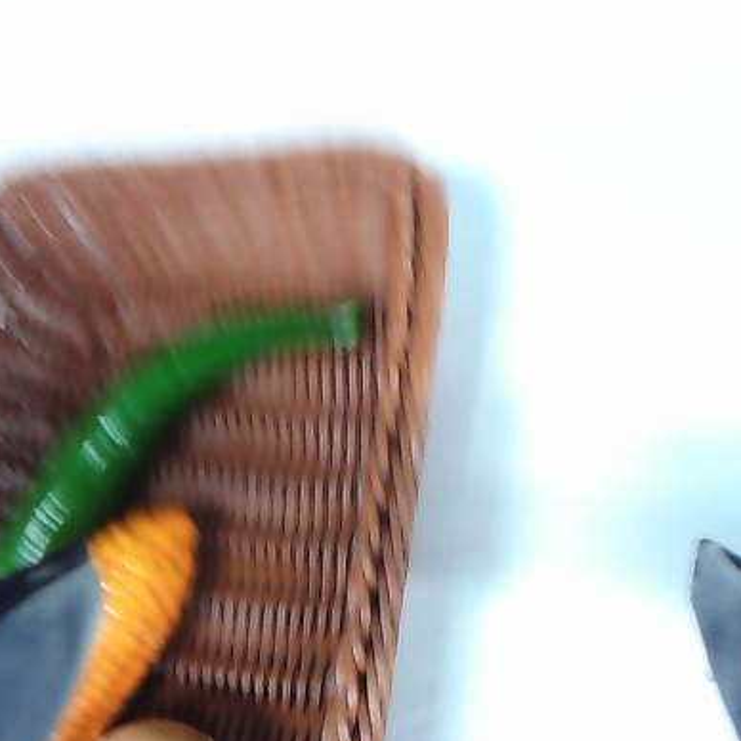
> Camera view: the basket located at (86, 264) left or right of the gripper?
left
> How far must the jaws travel forward to reach the level of the basket? (in centimetres) Number only.
22.0
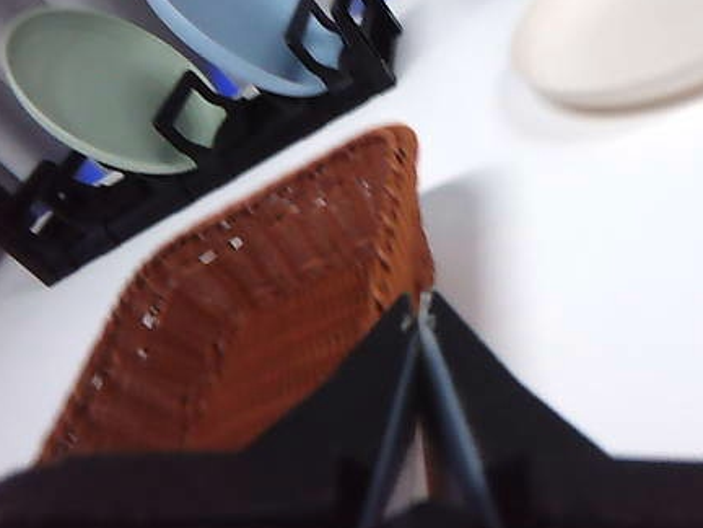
> Camera view: the brown wicker basket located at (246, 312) left or right of the gripper?
left
> How far must the jaws travel forward to reach the level of the brown wicker basket? (in centimetres) Number only.
24.8
